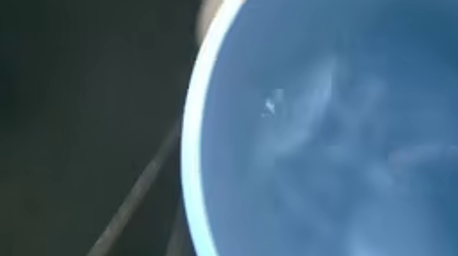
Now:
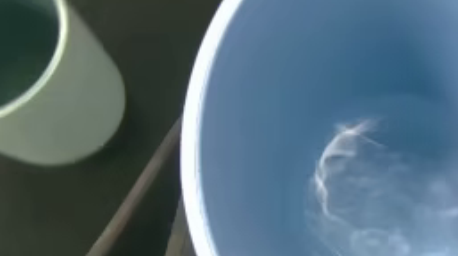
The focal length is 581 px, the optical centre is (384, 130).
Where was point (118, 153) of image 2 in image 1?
out of view
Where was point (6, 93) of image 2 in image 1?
out of view
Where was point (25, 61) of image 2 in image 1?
out of view
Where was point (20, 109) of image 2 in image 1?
out of view
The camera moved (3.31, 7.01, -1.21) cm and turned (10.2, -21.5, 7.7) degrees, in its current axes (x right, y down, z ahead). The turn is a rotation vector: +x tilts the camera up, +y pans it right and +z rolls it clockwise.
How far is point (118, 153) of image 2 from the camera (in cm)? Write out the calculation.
Match in image 1: out of view, so can't triangulate
Depth ≈ 30.6 cm
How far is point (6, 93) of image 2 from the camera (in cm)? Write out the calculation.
Match in image 1: out of view, so can't triangulate
Depth ≈ 29.8 cm
